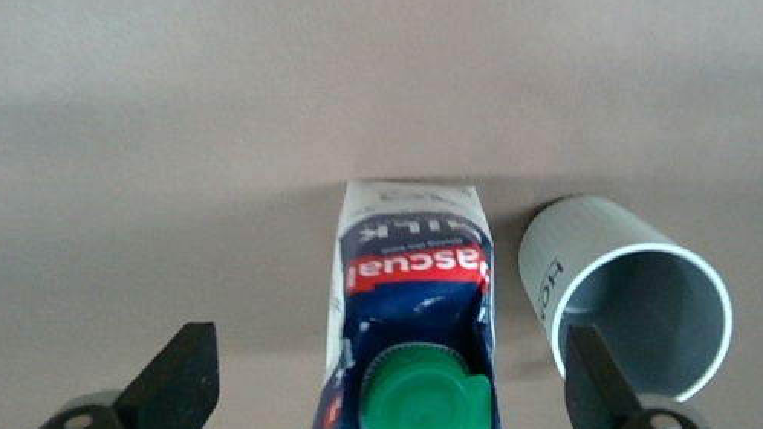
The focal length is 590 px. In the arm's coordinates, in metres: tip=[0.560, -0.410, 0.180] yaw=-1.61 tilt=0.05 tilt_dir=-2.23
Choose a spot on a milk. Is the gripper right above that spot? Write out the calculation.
Milk: at (412, 373)
Where the gripper would land: (393, 319)
Gap right in the image ≈ 0.005 m
Gap up in the image ≈ -0.009 m
Image right, in the arm's axes = (cos(yaw), sin(yaw)) = (cos(-1.61), sin(-1.61)) = (-0.039, -0.999)
Image up, in the arm's axes = (-sin(yaw), cos(yaw)) = (0.999, -0.039)
Move = gap right · image right + gap up · image up = 0.005 · (-0.039, -0.999) + (-0.009) · (0.999, -0.039) = (-0.009, -0.005) m
Goal = tip + move = (0.560, -0.410) + (-0.009, -0.005) = (0.551, -0.415) m
Distance to move = √((-0.009)² + (-0.005)²) = 0.010 m
Lined up (within 0.02 m)? 0.010 < 0.02, so yes
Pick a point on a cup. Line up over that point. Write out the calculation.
Cup: at (632, 304)
Where the gripper would land: (393, 319)
Gap right in the image ≈ 0.134 m
Gap up in the image ≈ -0.059 m (measured in the arm's xy plane; from this camera angle, the point appears above the landing spot)
Image right, in the arm's axes = (cos(yaw), sin(yaw)) = (cos(-1.61), sin(-1.61)) = (-0.039, -0.999)
Image up, in the arm's axes = (-sin(yaw), cos(yaw)) = (0.999, -0.039)
Move = gap right · image right + gap up · image up = 0.134 · (-0.039, -0.999) + (-0.059) · (0.999, -0.039) = (-0.064, -0.132) m
Goal = tip + move = (0.560, -0.410) + (-0.064, -0.132) = (0.496, -0.542) m
Distance to move = √((-0.064)² + (-0.132)²) = 0.147 m
Lined up to begin with (within 0.02 m)? 0.147 ≥ 0.02, so no
